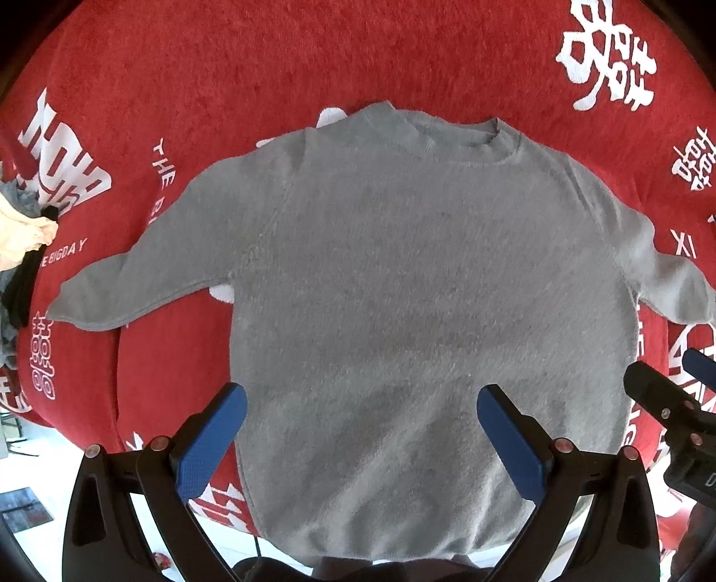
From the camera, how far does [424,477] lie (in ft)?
0.59

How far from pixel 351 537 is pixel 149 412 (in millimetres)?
262

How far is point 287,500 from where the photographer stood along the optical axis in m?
0.18

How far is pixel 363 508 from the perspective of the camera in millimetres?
175

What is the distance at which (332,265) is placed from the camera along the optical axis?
0.23m

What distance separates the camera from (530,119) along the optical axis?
0.24 metres

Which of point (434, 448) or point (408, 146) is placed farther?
point (408, 146)

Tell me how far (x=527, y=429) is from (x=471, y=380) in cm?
13.3

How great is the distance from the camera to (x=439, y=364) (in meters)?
0.20

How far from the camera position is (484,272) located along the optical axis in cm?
22.1

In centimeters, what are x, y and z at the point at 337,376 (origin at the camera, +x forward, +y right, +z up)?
(20.4, -1.7, -5.3)

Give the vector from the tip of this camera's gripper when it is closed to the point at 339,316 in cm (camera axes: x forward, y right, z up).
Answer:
(8.6, -1.6, 2.7)

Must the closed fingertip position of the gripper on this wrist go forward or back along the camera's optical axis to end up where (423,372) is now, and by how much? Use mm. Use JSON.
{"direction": "forward", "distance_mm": 71}

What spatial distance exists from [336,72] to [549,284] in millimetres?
308

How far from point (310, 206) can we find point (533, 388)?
25.9cm

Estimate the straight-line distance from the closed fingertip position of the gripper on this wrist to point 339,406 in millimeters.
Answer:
79

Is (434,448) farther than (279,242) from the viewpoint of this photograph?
No

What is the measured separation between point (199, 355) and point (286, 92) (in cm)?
30.4

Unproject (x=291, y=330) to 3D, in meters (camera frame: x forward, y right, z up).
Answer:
(0.216, -0.055, -0.019)

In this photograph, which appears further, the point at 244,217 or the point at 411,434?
the point at 244,217

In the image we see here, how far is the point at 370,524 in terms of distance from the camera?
17.0 cm

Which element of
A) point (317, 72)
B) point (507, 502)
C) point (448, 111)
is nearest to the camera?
point (507, 502)

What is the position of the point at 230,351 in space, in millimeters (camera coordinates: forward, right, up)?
(213, -109, -38)

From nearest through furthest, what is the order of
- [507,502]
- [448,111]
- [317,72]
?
[507,502] → [317,72] → [448,111]

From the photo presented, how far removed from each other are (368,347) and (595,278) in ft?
0.84

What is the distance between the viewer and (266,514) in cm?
17.7

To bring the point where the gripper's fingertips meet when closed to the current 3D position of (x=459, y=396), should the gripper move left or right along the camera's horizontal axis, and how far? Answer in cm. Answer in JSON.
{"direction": "right", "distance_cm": 7.8}
